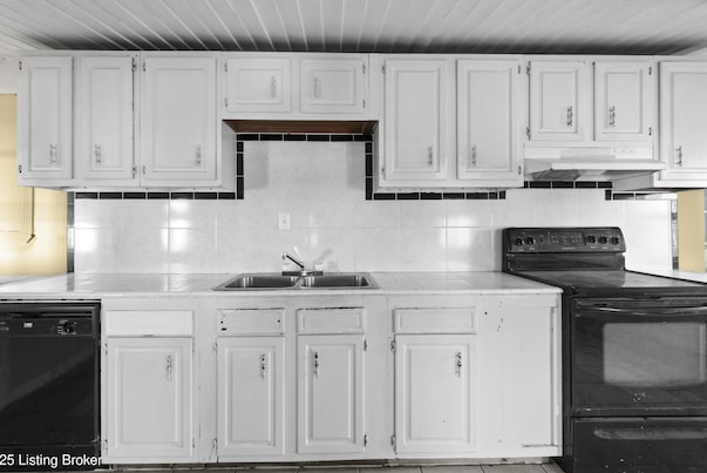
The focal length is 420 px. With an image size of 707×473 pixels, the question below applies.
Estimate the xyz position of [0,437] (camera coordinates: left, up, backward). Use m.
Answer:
(1.73, -0.98, -2.06)

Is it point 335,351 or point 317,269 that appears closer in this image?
point 335,351

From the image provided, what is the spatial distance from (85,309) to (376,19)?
2.07m

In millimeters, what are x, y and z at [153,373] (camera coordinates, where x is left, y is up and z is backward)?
(991, -677, -2090)

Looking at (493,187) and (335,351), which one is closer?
(335,351)

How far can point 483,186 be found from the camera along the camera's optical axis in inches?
98.4

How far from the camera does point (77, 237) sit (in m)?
2.74

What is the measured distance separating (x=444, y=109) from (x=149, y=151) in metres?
1.70

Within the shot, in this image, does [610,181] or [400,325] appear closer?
[400,325]

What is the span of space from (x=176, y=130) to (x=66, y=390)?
144 centimetres

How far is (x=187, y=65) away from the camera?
2371mm

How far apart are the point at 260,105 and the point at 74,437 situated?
1.95 meters

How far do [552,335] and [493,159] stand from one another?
3.33 feet

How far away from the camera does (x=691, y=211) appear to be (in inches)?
117

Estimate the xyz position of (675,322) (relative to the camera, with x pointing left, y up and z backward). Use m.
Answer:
(-1.58, -0.42, -2.11)

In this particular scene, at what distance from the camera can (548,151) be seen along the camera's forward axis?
2517 millimetres

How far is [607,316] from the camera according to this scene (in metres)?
2.10

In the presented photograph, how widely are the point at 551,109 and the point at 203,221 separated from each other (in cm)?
225

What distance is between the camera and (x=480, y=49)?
2.63 metres

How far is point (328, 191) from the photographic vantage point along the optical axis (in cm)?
281

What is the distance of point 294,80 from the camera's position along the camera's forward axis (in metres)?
2.39
